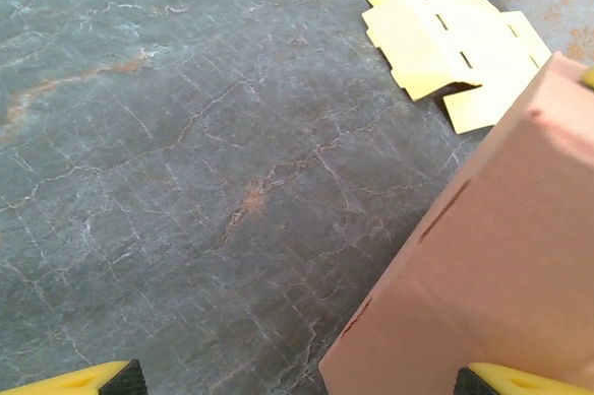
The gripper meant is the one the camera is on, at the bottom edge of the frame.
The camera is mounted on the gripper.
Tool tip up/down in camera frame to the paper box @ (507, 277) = up
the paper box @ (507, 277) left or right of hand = right
